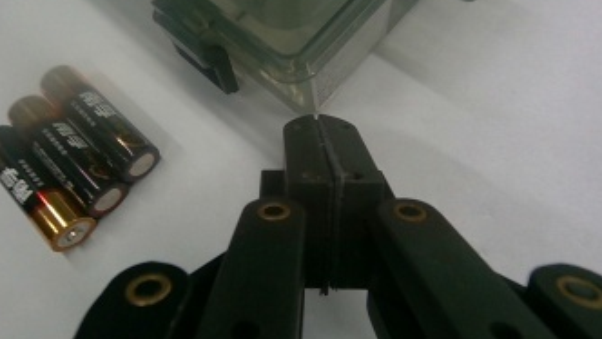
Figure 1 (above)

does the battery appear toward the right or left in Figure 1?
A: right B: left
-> B: left
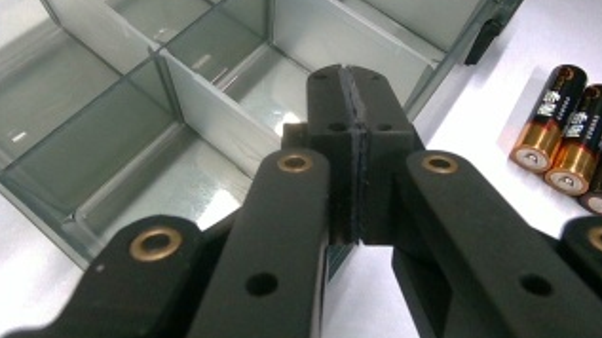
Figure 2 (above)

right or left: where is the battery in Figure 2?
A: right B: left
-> A: right
